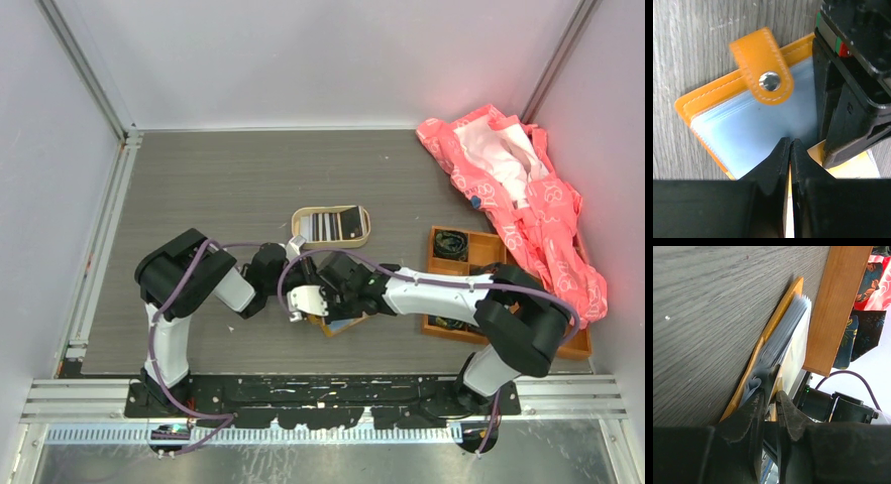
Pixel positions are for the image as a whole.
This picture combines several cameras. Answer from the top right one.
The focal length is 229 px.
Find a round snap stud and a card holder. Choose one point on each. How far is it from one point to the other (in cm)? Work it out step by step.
Round snap stud: pixel (771, 80), depth ~ 12.1 cm
Card holder: pixel (731, 124), depth ~ 13.1 cm
Offset across the image ~ 3.3 cm
Depth offset = 13.1 - 12.1 = 1.0 cm
Distance = sqrt(offset across the image**2 + depth offset**2) = sqrt(3.3**2 + 1.0**2) = 3.4 cm
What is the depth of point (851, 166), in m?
0.16
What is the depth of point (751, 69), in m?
0.12
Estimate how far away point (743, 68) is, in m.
0.12
